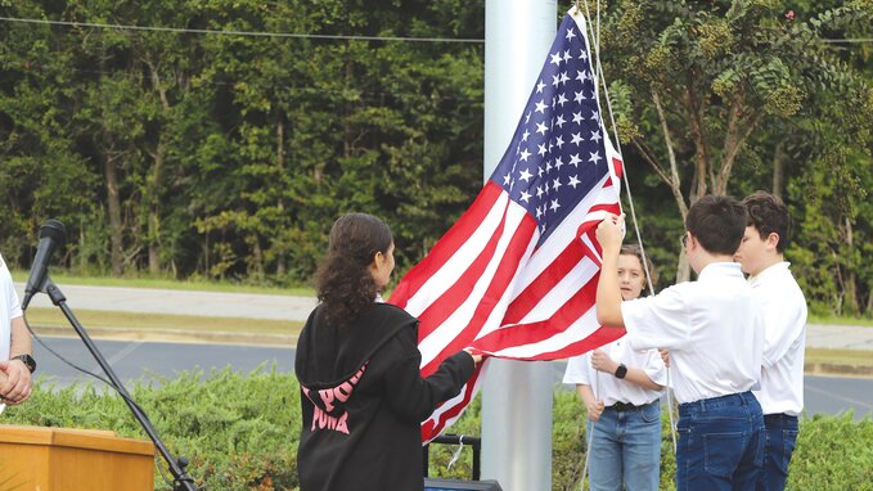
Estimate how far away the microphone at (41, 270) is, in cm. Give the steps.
Edges: (47, 220), (27, 307)
Actual size across the view: about 29.9 cm
Size in pixels = sqrt((47 - 27)^2 + (307 - 220)^2) = 89 px
Focal length: about 1270 px
Distance = focal length * actual size / size in pixels = 1270 * 29.9 / 89 = 426.7 cm
